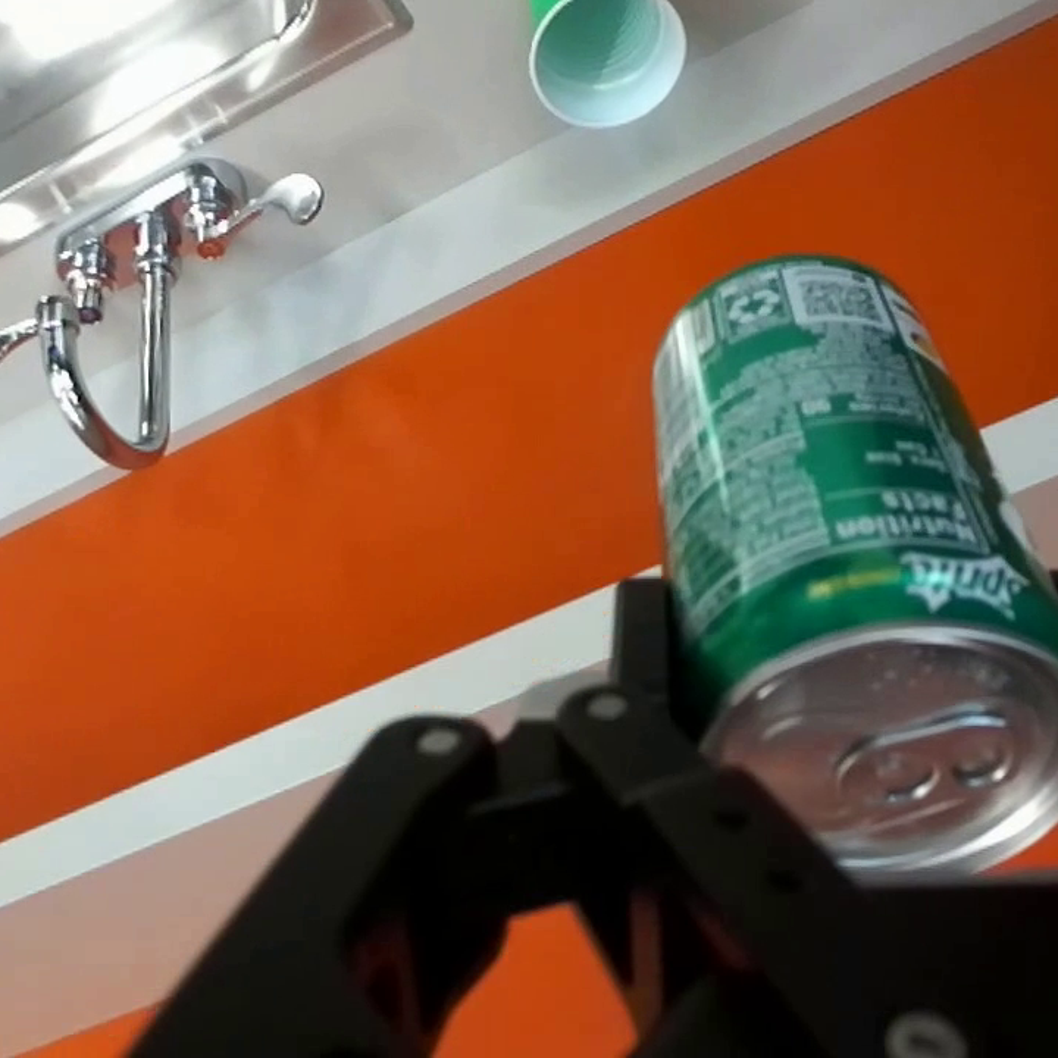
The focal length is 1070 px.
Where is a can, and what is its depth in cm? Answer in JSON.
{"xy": [880, 648], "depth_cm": 13.4}
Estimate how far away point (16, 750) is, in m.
0.762
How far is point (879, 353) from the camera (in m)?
0.172
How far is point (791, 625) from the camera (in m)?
0.137
